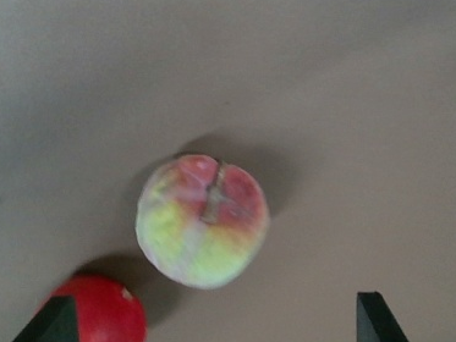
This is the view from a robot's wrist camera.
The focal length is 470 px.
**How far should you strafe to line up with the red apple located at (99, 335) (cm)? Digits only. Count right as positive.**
-7.9

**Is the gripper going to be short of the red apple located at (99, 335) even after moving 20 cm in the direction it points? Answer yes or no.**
No.

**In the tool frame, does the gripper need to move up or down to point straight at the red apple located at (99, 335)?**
down

